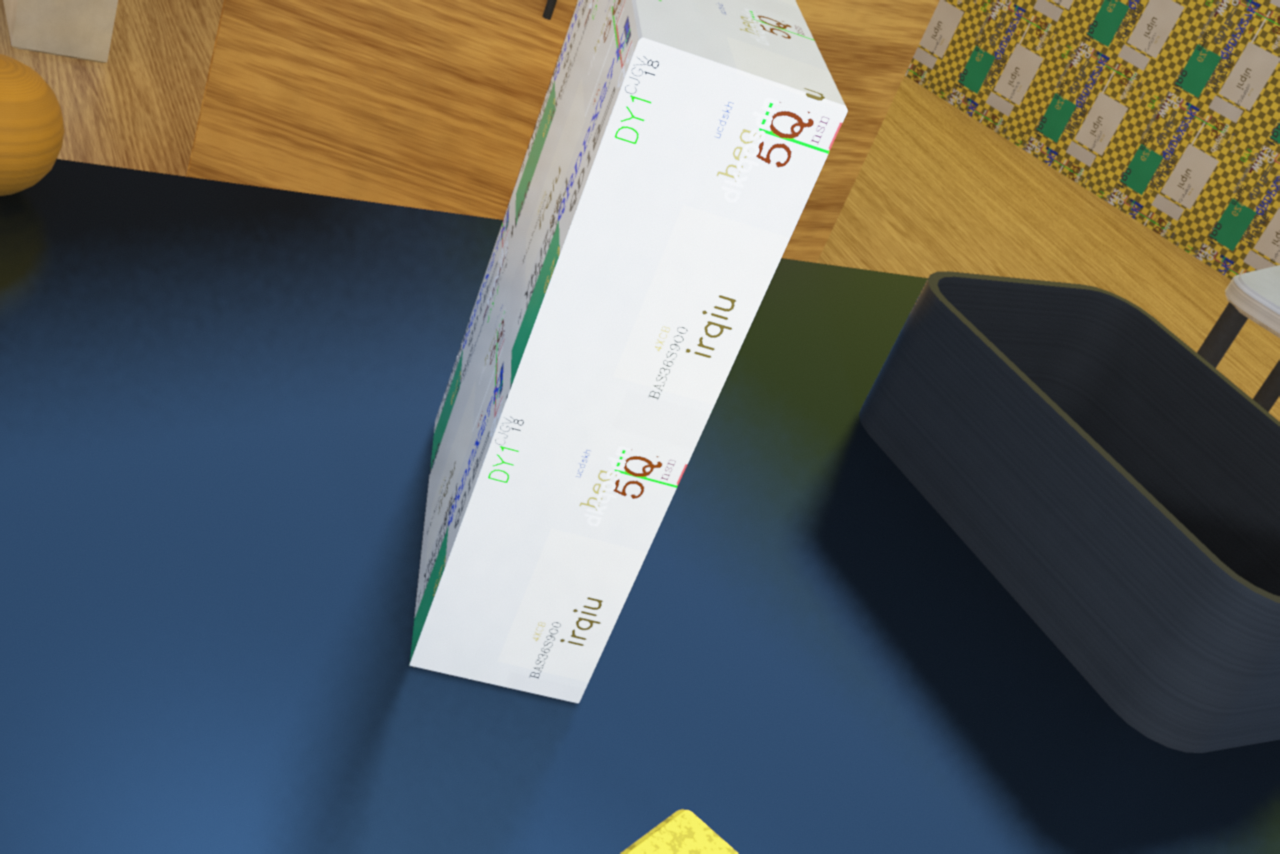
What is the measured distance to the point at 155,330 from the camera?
589 mm

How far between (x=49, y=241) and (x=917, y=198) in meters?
2.565

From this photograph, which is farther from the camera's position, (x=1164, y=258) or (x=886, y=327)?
(x=1164, y=258)

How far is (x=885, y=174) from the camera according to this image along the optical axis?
307.4 centimetres

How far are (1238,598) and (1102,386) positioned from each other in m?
0.251

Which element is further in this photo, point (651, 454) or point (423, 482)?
point (423, 482)

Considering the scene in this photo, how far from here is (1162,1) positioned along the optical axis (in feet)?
10.897

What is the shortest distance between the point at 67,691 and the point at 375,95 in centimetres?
149.2

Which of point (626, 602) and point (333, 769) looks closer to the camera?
point (333, 769)

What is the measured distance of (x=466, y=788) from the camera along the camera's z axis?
1.471 feet

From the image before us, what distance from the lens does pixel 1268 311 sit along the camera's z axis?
5.497 feet

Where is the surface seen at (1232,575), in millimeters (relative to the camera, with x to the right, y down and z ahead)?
(225, 56, 564)

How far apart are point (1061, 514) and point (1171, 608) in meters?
0.065

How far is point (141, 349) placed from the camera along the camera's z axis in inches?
22.65

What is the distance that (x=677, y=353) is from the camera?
424 millimetres

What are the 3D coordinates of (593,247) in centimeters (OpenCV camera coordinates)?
(-1.3, -4.9, 40.4)

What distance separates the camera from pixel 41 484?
0.493 m
